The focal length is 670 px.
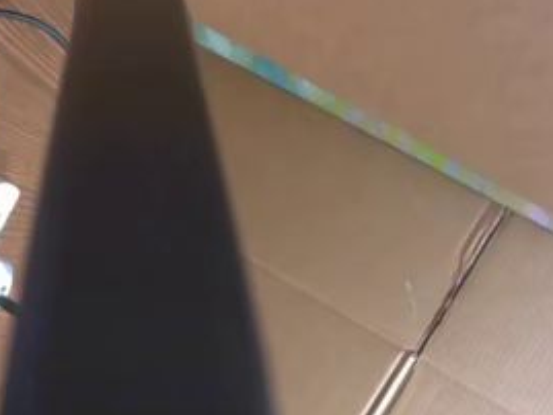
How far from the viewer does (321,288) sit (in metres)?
0.87

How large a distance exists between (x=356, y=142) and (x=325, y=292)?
0.642ft

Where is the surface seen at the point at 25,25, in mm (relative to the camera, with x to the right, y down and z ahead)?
(-177, -130, 454)

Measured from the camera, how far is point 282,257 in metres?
0.88

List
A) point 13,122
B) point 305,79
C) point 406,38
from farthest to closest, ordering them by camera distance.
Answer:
point 305,79, point 406,38, point 13,122

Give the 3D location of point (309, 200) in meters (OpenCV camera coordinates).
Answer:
(0.038, -0.009, 0.885)

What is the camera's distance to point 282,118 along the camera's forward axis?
35.41 inches

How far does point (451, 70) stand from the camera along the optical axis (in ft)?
1.99

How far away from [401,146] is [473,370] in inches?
11.31

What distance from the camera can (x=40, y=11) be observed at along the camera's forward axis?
464 mm

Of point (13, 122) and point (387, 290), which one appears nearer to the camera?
point (13, 122)

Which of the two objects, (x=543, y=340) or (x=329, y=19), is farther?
(x=543, y=340)

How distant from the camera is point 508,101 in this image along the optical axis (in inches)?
24.05

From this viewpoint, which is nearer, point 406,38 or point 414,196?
point 406,38

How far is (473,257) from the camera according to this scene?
878 millimetres

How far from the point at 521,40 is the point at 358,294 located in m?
0.44

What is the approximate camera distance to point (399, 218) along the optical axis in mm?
882

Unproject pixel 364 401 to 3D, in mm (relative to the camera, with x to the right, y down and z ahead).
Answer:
(106, 242, 858)

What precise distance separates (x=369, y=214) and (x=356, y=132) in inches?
4.20

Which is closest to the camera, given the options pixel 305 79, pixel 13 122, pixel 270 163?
pixel 13 122

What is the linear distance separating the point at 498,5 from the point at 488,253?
0.47 meters

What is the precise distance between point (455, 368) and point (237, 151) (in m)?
0.38

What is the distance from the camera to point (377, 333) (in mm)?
867
